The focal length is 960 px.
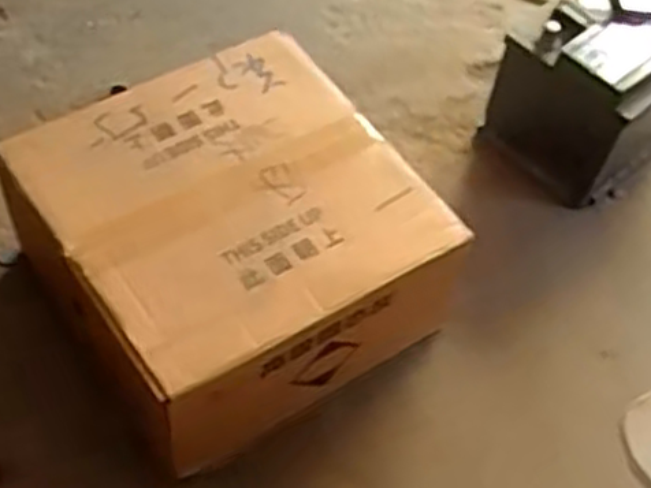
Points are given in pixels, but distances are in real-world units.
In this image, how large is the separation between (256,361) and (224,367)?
1.19 inches

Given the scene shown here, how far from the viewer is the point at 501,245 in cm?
107.1

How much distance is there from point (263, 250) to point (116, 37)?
1.519ft

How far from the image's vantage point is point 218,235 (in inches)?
33.50

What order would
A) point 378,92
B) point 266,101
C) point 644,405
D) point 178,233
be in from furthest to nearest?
point 378,92 → point 266,101 → point 178,233 → point 644,405

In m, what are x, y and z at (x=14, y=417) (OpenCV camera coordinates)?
(-0.288, 0.161, 0.881)

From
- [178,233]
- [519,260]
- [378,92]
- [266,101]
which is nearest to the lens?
[178,233]

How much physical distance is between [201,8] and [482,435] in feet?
2.125

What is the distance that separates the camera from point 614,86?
3.209 feet

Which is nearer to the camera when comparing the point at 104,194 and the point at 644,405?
the point at 644,405

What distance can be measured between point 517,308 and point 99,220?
0.457 meters

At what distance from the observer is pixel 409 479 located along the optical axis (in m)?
0.898

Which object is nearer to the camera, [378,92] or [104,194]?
[104,194]

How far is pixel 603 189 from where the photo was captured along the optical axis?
110.5 cm

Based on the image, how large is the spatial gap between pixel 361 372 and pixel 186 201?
24.6cm

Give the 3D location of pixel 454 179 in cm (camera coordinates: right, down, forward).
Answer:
(15.0, -7.5, 112.0)

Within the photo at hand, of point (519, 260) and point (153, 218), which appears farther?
point (519, 260)

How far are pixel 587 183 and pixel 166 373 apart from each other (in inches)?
21.42

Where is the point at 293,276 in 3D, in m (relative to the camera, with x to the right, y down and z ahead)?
(-0.028, 0.029, 0.840)

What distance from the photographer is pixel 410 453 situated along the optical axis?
90.6cm

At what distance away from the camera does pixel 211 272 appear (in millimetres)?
826

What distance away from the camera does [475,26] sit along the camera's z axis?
1.229 metres

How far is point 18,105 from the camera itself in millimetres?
1120
